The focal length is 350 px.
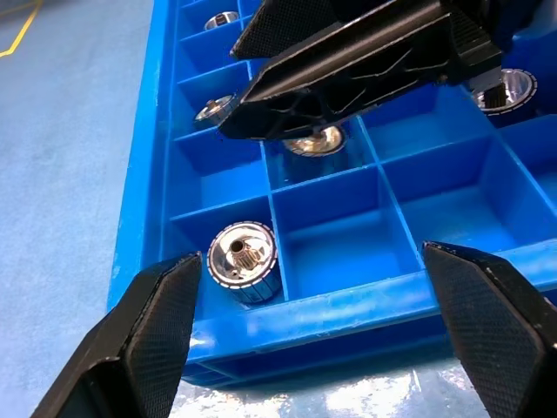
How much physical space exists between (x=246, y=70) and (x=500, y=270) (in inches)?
7.61

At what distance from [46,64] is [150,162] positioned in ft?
1.05

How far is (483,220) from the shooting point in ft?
0.52

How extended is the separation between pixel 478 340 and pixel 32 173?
12.63 inches

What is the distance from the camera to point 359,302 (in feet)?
0.35

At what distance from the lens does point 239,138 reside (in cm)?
12.8

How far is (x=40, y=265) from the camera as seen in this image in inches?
8.64

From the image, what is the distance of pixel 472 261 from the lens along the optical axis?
7.9cm

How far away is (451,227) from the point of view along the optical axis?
0.16 meters

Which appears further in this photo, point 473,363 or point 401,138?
point 401,138

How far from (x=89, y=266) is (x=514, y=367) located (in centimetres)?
21.7

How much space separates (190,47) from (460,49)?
0.22 metres

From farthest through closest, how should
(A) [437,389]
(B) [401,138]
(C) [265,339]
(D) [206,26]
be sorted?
1. (D) [206,26]
2. (B) [401,138]
3. (A) [437,389]
4. (C) [265,339]

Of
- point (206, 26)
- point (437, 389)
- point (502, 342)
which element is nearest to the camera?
point (502, 342)

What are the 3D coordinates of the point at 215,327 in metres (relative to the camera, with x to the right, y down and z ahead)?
(-0.020, 0.039, 0.112)

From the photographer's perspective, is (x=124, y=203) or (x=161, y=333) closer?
(x=161, y=333)

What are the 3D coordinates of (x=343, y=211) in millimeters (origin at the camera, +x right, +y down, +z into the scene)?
(33, 0, 174)

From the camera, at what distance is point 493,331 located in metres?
0.07

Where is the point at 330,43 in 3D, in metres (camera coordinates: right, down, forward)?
(0.015, -0.049, 0.099)

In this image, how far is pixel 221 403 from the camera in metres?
0.15

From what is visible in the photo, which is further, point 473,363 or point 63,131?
point 63,131

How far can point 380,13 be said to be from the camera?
3.71 inches

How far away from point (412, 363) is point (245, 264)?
0.08 meters
